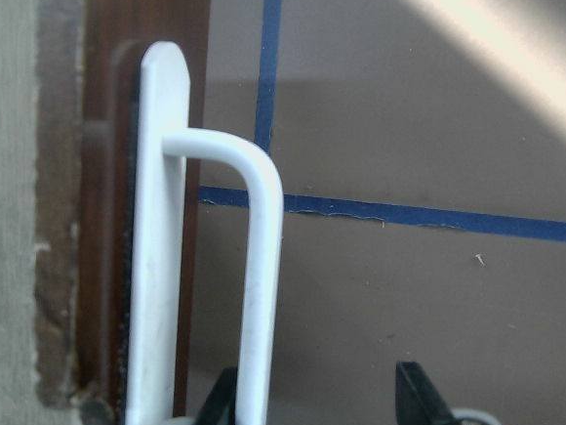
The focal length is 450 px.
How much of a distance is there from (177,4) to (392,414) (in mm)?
225

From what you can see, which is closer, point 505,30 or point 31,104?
point 31,104

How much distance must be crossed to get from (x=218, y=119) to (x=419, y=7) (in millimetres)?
120

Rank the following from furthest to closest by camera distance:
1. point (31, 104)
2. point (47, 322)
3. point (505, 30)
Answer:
1. point (505, 30)
2. point (31, 104)
3. point (47, 322)

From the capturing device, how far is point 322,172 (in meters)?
0.25

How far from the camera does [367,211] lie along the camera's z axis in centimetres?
24.2

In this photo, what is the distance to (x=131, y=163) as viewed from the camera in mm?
118

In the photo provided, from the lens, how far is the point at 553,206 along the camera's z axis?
22.2cm

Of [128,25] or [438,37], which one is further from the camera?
[438,37]

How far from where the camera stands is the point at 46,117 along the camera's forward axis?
0.10 m

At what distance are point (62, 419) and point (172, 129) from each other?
8.2 cm

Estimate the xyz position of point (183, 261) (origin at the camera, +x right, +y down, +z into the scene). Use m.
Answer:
(-0.034, 0.017, 0.156)

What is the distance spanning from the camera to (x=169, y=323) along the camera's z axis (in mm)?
136

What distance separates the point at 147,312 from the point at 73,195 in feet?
0.13

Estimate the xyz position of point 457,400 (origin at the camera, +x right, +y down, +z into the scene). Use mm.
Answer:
(93, 100, 238)

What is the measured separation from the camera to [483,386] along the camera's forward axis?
23.5 centimetres

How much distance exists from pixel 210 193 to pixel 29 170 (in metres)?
0.11

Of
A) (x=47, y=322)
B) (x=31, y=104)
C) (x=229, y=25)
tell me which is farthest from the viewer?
(x=229, y=25)

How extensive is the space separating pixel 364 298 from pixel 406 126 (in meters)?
0.09

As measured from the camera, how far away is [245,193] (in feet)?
0.84

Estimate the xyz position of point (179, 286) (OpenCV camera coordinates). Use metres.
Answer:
(-0.033, 0.024, 0.144)

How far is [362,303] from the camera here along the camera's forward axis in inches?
9.68

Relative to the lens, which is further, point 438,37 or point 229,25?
point 229,25
